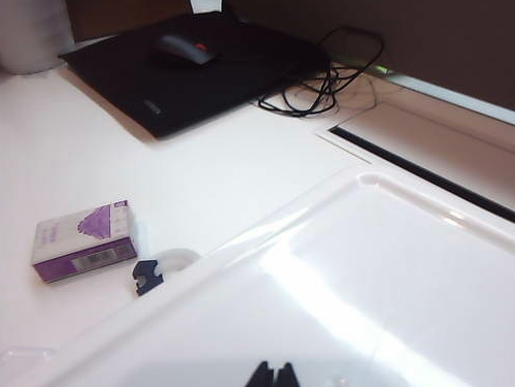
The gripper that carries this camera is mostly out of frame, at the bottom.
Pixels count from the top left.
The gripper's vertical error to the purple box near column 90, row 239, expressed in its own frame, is 0.139 m down.
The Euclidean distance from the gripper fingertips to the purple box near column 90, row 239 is 0.326 m.
